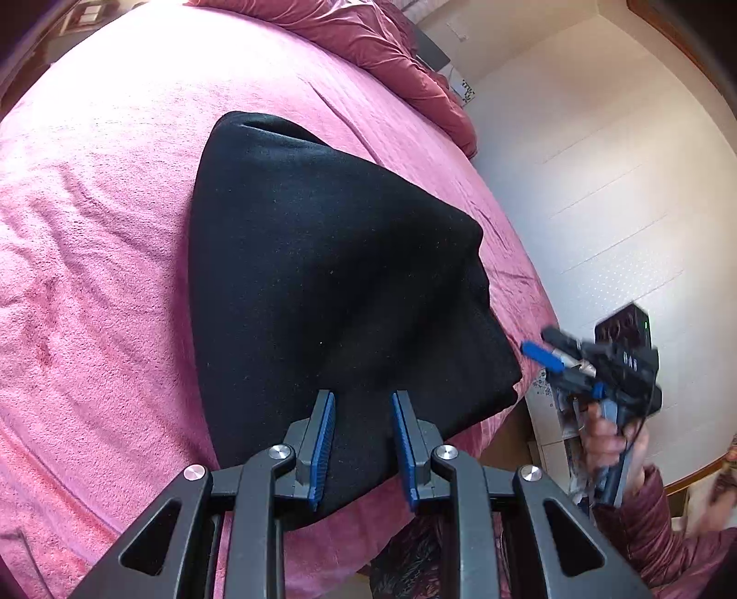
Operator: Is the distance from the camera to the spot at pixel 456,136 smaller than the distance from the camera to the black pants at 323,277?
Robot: no
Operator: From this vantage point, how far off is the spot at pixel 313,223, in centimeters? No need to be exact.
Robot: 15 centimeters
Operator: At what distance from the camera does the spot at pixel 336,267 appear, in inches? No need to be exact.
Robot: 6 inches
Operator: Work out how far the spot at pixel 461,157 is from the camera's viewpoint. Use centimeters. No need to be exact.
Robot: 108 centimeters
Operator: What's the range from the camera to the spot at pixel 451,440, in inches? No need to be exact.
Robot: 11 inches
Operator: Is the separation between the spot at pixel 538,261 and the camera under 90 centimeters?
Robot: no
